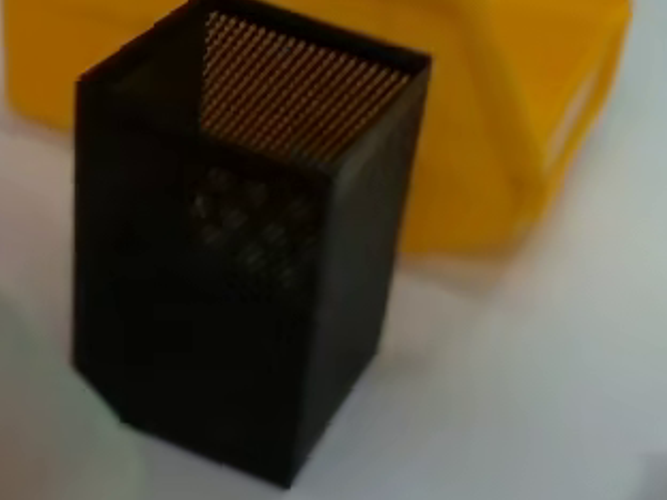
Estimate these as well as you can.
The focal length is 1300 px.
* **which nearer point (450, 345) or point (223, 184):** Point (223, 184).
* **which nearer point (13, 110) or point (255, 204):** Point (255, 204).
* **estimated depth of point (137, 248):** 343 mm.
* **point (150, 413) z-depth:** 376 mm.
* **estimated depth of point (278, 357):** 345 mm.
